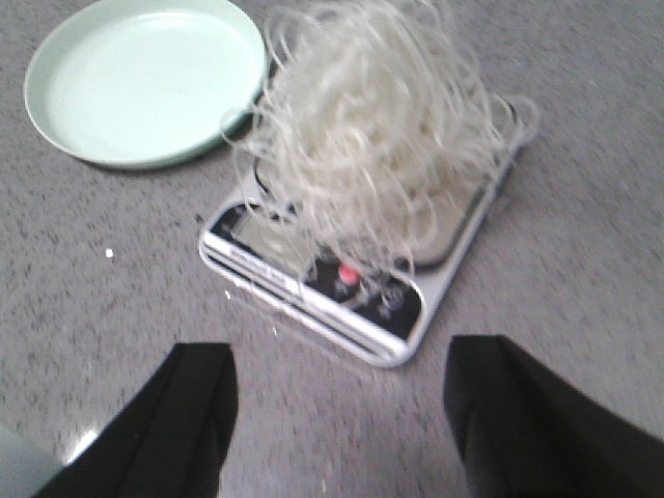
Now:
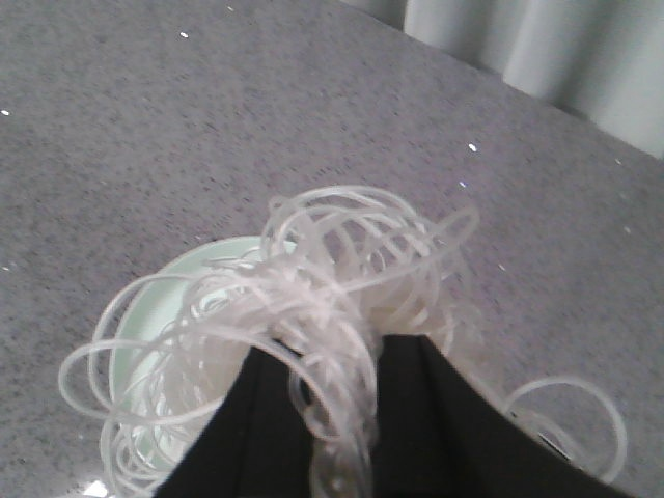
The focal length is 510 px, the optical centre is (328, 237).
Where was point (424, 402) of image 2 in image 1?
on the gripper
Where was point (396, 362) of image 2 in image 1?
on the gripper
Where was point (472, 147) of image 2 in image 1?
out of view
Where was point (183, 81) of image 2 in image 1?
out of view
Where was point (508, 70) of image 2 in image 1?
out of view
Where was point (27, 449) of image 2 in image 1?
out of view
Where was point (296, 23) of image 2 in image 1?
out of view
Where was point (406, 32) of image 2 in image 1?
out of view
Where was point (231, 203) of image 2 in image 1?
out of view
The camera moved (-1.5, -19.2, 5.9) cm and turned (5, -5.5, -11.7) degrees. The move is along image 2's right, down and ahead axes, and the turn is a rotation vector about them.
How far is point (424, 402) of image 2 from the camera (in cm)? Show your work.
In image 1: it moves with the camera, so can't triangulate
Depth ≈ 9.0 cm
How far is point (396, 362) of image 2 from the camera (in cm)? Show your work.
In image 1: it moves with the camera, so can't triangulate
Depth ≈ 10.1 cm
